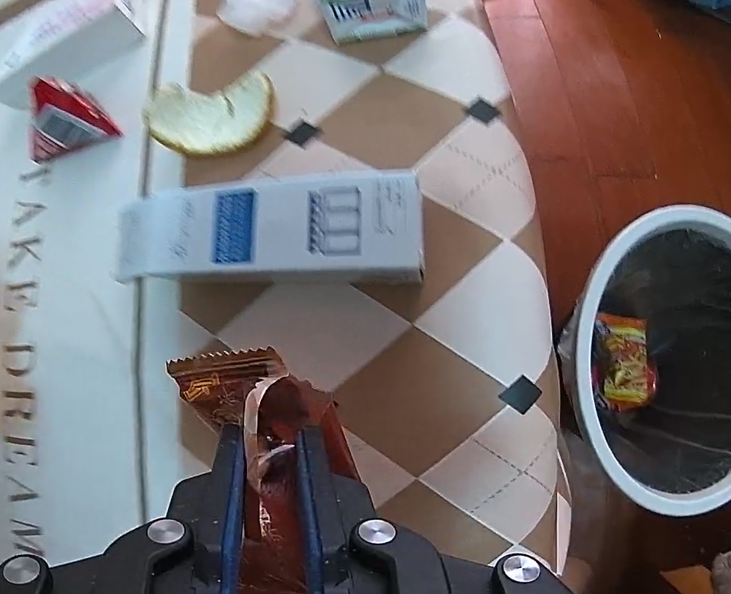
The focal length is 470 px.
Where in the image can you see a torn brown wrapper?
(232,394)

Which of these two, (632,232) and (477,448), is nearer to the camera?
(477,448)

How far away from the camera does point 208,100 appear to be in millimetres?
215

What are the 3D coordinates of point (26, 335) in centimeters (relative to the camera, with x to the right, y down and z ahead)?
(-18.6, 2.0, 21.2)

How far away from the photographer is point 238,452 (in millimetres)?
102

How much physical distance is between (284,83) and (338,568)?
0.694 ft

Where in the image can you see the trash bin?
(685,213)

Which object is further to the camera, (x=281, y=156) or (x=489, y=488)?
(x=281, y=156)

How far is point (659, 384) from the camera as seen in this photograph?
1.677ft

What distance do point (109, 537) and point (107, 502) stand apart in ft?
0.061

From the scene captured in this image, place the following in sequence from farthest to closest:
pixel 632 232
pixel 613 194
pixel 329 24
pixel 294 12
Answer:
pixel 613 194, pixel 632 232, pixel 294 12, pixel 329 24

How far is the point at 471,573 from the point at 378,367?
0.379 ft

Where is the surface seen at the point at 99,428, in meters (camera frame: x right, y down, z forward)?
(-0.127, 0.064, 0.197)

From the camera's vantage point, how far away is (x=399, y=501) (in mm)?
174

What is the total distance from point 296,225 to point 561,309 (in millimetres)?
530

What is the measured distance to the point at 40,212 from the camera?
0.738 feet

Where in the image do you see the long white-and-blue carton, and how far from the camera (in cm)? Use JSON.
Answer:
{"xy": [273, 240], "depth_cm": 16.4}

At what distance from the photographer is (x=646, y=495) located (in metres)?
0.304

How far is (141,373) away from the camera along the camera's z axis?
199 mm

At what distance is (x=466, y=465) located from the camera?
0.173 m
